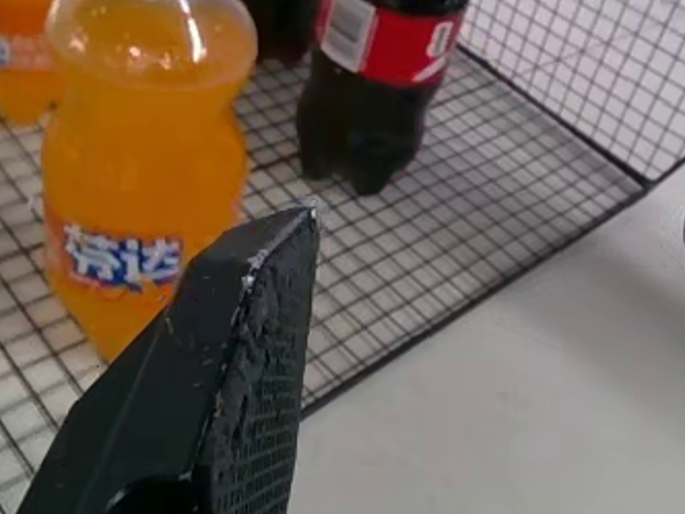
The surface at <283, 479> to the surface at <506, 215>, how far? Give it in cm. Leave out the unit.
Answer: 31.7
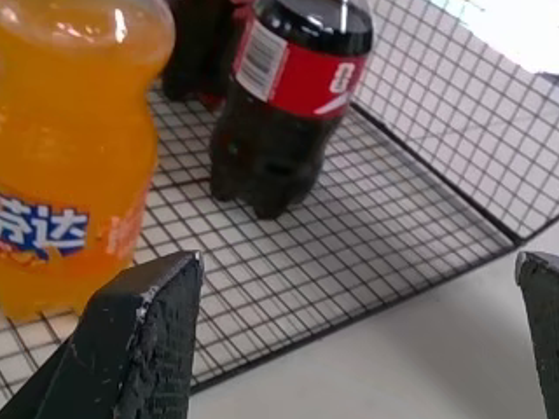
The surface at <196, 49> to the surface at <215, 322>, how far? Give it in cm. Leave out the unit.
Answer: 17.5
